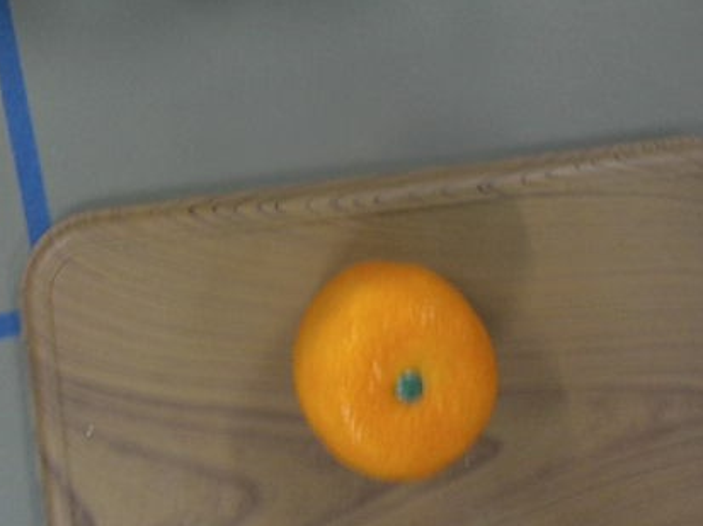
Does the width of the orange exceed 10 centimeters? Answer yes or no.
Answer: No.
